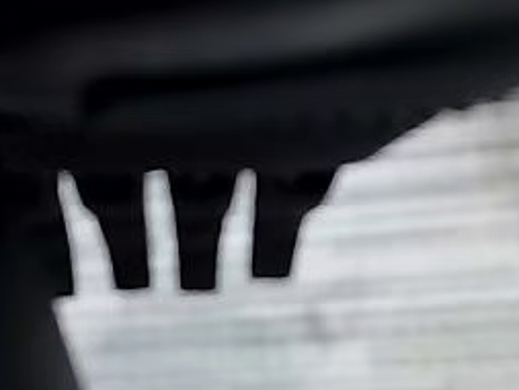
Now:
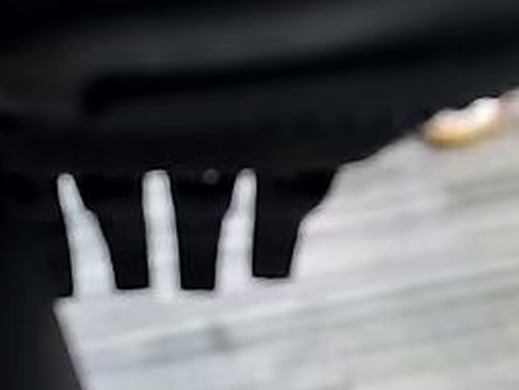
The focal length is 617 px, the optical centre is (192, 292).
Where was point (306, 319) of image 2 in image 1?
[412, 317]
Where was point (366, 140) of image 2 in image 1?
on the gripper
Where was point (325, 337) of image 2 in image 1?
[430, 339]
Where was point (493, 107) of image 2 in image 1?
out of view
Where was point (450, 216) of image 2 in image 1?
out of view
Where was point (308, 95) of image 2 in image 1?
on the gripper
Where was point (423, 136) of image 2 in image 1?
out of view
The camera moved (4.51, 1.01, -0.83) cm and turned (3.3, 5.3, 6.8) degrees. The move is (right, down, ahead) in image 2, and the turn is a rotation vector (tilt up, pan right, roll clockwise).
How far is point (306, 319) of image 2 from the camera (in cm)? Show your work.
Same point in image 1: (412, 317)
Lens distortion: small
Without the rotation = (412, 317) rotated by (-3.3, -5.3, -6.8) degrees = (354, 329)
Shift in x = 354 - 306 = 48 px
Pixels from centre = 354 - 192 = 162 px
Depth = (focal length * move right - pixels from centre * move ahead) / shift = (617 * 4.51 - 162 * (-0.83)) / 48 = (2782.67 - (-134.46)) / 48 = 2917.13 / 48 = 60.8 cm
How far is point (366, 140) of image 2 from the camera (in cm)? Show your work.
Same point in image 1: it moves with the camera, so can't triangulate
Depth by eye ≈ 6.1 cm
